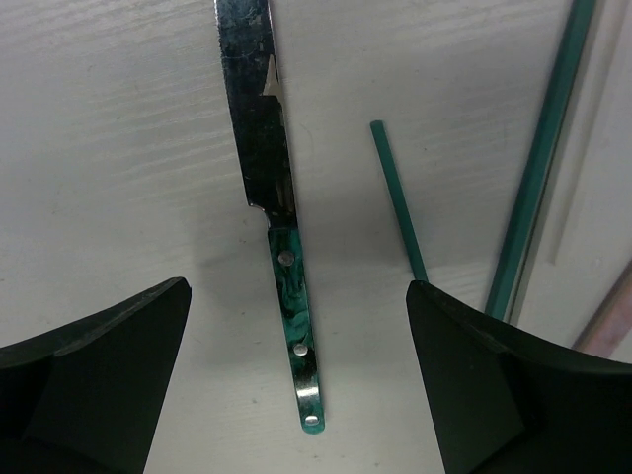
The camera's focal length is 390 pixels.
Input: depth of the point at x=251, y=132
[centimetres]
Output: Roughly 13.0 cm.
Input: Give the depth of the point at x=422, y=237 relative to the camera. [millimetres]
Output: Roughly 152 mm.
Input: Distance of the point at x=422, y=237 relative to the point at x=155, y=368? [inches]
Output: Roughly 4.2 in.
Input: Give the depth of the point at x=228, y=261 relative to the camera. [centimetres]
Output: Roughly 15.6 cm.
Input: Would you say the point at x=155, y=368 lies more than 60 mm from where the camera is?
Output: Yes.
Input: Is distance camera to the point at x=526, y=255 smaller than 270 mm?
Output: Yes.
